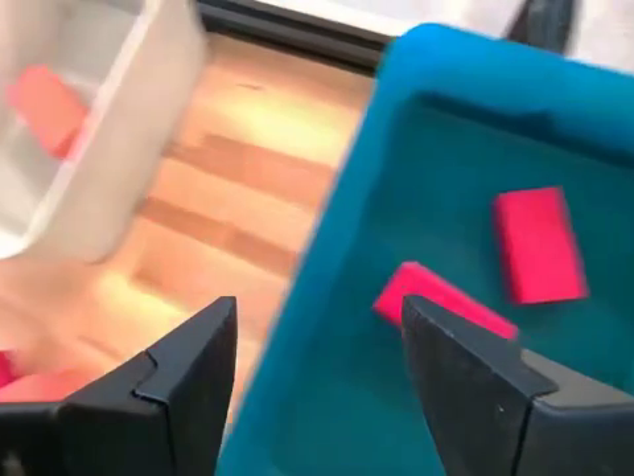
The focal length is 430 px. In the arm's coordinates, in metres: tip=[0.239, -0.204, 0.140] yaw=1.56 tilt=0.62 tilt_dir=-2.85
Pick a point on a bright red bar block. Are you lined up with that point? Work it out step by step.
Bright red bar block: pixel (543, 263)
Where the gripper would land if lowered vertically: (353, 327)
Gap right in the picture ≈ 0.101 m
Gap up in the picture ≈ 0.032 m
Picture right, in the arm's axes = (cos(yaw), sin(yaw)) = (cos(1.56), sin(1.56)) = (0.011, 1.000)
Picture up, in the arm's axes = (-sin(yaw), cos(yaw)) = (-1.000, 0.011)
Move = gap right * picture right + gap up * picture up = 0.101 * (0.011, 1.000) + 0.032 * (-1.000, 0.011) = (-0.031, 0.101) m
Target = tip + move = (0.239, -0.204) + (-0.031, 0.101) = (0.208, -0.103) m
Distance to move = sqrt((-0.031)^2 + 0.101^2) = 0.106 m
Lined up (within 0.02 m)? 0.106 >= 0.02, so no
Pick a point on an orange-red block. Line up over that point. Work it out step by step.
Orange-red block: pixel (44, 99)
Where the gripper would land if lowered vertically: (353, 327)
Gap right in the picture ≈ -0.193 m
Gap up in the picture ≈ 0.145 m
Picture right, in the arm's axes = (cos(yaw), sin(yaw)) = (cos(1.56), sin(1.56)) = (0.011, 1.000)
Picture up, in the arm's axes = (-sin(yaw), cos(yaw)) = (-1.000, 0.011)
Move = gap right * picture right + gap up * picture up = -0.193 * (0.011, 1.000) + 0.145 * (-1.000, 0.011) = (-0.147, -0.191) m
Target = tip + move = (0.239, -0.204) + (-0.147, -0.191) = (0.092, -0.395) m
Distance to move = sqrt((-0.147)^2 + (-0.191)^2) = 0.241 m
Lined up before the move (within 0.02 m)? 0.241 >= 0.02, so no
